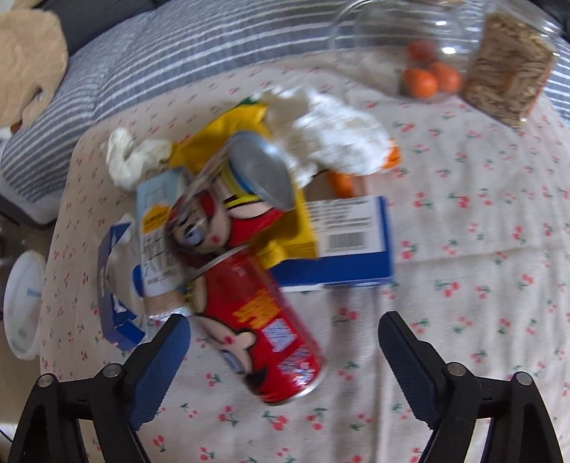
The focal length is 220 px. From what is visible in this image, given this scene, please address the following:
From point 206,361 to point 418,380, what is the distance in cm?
14.9

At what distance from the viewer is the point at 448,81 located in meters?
0.189

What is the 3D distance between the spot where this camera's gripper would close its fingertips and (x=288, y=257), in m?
0.033

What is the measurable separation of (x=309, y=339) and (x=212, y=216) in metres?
0.084

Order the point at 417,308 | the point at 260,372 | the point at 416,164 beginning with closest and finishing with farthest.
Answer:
the point at 260,372
the point at 417,308
the point at 416,164

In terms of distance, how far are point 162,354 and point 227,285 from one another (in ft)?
0.157

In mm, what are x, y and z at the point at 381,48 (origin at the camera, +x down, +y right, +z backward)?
(-248, 125, -244)

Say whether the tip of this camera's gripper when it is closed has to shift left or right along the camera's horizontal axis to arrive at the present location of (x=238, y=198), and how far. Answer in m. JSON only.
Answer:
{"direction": "left", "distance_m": 0.024}

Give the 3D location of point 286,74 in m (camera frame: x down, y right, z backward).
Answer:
(-0.198, 0.000, -0.259)

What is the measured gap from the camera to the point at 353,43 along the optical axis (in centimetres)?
25.1

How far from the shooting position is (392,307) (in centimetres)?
15.5

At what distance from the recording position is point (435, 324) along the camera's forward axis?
14.4 cm

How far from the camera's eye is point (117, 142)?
21.4 centimetres

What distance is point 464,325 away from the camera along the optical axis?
0.138 meters

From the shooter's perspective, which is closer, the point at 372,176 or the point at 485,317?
the point at 485,317

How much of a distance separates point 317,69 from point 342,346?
0.291 meters

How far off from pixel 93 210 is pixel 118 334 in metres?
0.180

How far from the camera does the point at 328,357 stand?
15.1 centimetres

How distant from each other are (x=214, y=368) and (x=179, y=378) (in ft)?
0.116

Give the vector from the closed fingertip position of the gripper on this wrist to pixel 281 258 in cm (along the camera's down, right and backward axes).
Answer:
(-2.5, -0.4, -2.0)

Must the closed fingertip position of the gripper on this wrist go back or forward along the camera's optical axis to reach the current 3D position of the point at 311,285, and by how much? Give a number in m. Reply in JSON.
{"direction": "forward", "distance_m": 0.026}

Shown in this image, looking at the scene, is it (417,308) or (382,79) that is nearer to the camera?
(417,308)

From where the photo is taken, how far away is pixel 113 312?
156 mm

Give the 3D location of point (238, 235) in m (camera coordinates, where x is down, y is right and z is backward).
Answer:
(-0.001, -0.023, -0.123)

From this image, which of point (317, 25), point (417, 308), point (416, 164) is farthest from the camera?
point (317, 25)

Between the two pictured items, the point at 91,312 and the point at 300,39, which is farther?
the point at 300,39

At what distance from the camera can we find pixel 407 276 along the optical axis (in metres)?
0.160
